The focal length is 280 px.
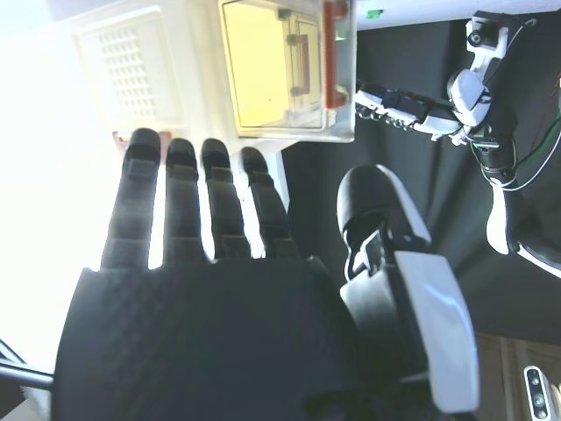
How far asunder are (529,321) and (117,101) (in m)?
1.184

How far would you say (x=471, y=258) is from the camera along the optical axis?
2.795 ft

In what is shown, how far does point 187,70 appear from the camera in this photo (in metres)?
0.198

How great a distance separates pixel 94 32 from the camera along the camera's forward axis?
0.691 feet

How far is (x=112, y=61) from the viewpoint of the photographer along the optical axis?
218 mm

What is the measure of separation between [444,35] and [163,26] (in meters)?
0.674

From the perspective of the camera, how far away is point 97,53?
0.220m

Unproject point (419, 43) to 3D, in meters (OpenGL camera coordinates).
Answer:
(0.323, 0.429, -0.632)

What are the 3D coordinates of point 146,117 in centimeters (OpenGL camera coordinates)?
(-11.4, 9.2, -23.2)

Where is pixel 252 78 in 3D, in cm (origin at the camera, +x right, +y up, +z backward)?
(-2.2, 11.4, -21.3)

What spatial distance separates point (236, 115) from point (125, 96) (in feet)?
0.318

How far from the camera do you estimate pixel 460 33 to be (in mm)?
584

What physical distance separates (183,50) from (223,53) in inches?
1.13

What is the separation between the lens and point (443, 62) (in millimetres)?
630

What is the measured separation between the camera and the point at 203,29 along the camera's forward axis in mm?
186

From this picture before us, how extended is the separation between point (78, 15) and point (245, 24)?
0.137m

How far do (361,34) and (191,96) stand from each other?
2.166 ft

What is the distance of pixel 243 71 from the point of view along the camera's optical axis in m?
0.211
